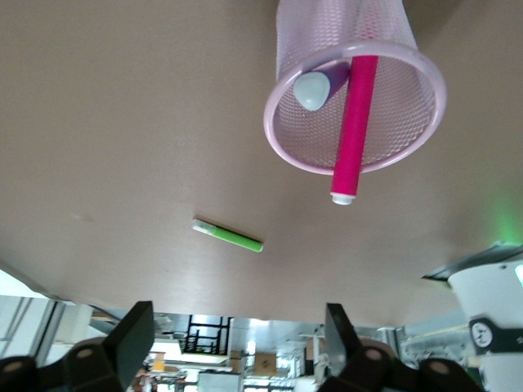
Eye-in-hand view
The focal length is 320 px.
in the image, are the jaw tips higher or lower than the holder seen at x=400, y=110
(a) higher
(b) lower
b
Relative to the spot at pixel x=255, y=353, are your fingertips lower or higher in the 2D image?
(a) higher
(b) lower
a
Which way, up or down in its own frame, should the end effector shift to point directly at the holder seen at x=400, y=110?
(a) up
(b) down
a
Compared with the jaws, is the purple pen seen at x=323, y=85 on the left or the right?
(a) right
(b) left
a
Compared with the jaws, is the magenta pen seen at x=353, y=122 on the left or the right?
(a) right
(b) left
a
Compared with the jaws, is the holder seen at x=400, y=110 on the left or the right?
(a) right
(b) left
a
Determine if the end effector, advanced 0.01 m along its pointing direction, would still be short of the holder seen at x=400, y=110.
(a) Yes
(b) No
a
